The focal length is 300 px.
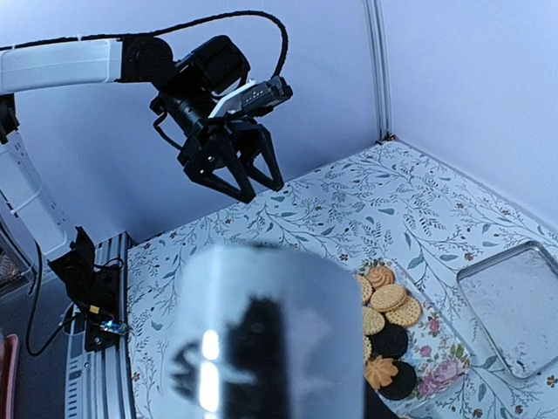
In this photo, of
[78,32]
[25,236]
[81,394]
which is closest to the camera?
[81,394]

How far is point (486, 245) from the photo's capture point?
396 millimetres

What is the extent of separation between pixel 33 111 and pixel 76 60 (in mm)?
321

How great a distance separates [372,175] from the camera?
619 millimetres

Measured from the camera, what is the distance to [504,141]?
1.440ft

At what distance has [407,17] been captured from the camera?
524 millimetres

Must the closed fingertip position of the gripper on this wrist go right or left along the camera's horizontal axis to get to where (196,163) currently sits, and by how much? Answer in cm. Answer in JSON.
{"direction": "left", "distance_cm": 9.4}

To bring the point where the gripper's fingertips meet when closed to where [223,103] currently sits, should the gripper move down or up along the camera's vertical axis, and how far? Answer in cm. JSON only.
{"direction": "up", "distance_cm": 16.9}

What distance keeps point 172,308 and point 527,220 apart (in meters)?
0.635

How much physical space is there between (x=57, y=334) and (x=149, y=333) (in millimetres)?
224

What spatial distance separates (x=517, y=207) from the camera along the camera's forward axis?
437 millimetres

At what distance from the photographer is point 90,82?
28.7 cm

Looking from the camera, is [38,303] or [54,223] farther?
[38,303]

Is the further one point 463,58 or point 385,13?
point 385,13

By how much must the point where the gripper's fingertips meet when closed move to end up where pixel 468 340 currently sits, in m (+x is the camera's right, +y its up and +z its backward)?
(0.233, -0.113, -0.199)

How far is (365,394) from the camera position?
0.061 m

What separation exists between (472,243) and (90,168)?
0.752 meters

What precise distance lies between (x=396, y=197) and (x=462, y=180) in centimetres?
16.1

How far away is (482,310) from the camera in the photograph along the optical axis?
314mm

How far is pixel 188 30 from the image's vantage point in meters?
0.492

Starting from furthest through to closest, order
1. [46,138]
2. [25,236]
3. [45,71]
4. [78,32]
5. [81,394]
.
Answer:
[25,236], [46,138], [78,32], [81,394], [45,71]

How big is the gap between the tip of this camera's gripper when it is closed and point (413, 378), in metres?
0.264

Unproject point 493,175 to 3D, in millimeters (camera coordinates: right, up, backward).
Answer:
(431, 66, -493)

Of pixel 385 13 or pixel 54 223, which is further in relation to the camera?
pixel 385 13

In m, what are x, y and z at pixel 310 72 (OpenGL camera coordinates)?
(0.071, 0.310, -0.636)

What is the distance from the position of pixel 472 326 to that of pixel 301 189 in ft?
1.408

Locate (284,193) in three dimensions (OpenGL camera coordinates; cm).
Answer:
(1.0, 3.1, -63.6)
